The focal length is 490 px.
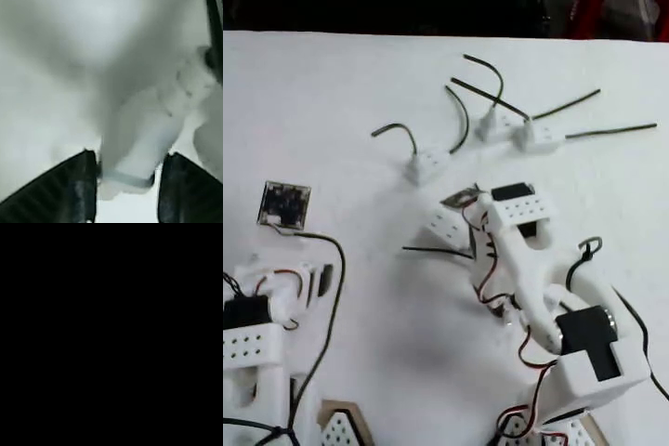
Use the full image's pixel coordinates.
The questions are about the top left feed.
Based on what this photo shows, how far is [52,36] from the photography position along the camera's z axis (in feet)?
0.39

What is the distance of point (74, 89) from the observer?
5.10 inches

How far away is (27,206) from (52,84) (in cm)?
3.4

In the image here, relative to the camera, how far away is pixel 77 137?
14.3 cm

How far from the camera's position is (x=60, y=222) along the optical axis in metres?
0.11

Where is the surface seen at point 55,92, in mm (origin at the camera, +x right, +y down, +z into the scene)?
(-15, -5, 131)

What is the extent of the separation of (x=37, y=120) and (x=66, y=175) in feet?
0.08

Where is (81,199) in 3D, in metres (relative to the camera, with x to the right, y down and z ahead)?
(-0.007, 0.022, 0.121)

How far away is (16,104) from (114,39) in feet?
0.12

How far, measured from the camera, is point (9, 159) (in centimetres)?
15.5

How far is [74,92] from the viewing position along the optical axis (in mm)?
130

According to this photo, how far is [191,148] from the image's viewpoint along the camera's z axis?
0.460 ft

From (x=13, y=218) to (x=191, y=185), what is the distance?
41 mm

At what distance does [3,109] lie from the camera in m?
0.14
